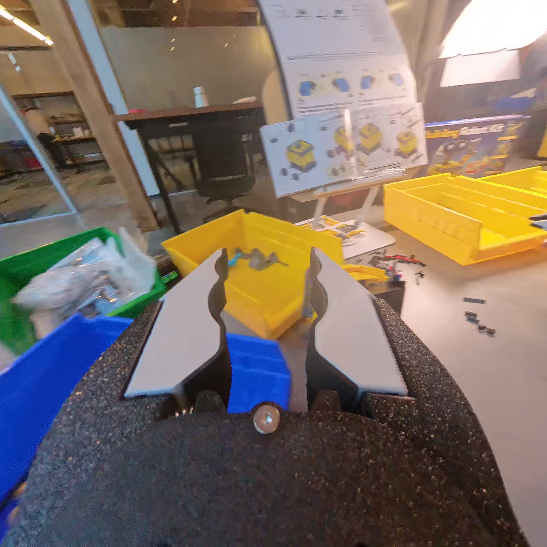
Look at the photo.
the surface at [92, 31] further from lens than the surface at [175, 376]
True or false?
true
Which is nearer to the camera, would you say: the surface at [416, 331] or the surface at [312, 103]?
the surface at [416, 331]
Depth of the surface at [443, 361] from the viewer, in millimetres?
319 mm
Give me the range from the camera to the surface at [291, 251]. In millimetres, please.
507 mm
